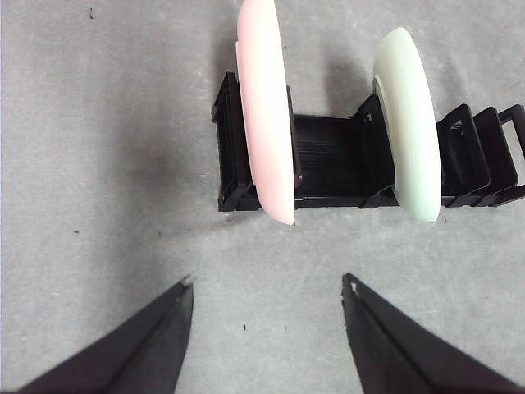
1. Camera-relative depth: does the pink plate at pixel (267, 107) move closer or farther to get to the black rack at pixel (329, 156)? Answer in JSON.
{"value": "farther"}
2. gripper needs to line up with the green plate at pixel (407, 122) — move left or right? Answer in JSON.
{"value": "right"}
3. In the photo, which way is away from the pink plate at pixel (267, 107) for the gripper, vertically speaking? Answer in JSON.
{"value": "down"}
